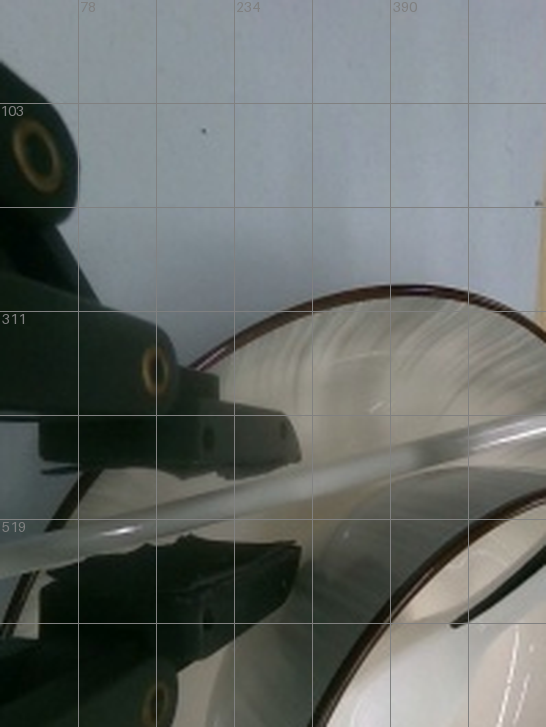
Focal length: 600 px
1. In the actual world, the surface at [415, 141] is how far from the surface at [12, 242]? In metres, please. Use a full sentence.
Measured point to point, the surface at [415, 141] and the surface at [12, 242] are 0.125 m apart.
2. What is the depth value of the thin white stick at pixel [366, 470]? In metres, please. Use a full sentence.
The z-distance from the camera to the thin white stick at pixel [366, 470] is 0.112 m.
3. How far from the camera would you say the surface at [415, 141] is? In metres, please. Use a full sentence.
The camera sees the surface at [415, 141] at a depth of 0.162 m.
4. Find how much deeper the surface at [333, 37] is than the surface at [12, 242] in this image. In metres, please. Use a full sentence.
Relative to the surface at [12, 242], the surface at [333, 37] is further back by 0.086 m.
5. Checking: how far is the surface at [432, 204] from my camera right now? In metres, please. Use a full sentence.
Along the camera's viewing axis, the surface at [432, 204] is 0.166 m out.
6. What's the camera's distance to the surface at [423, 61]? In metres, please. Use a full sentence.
Measured from the camera, the surface at [423, 61] is 0.162 m away.
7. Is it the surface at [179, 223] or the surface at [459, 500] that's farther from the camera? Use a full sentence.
Of the pair the surface at [179, 223] and the surface at [459, 500], the one farther out is the surface at [179, 223].
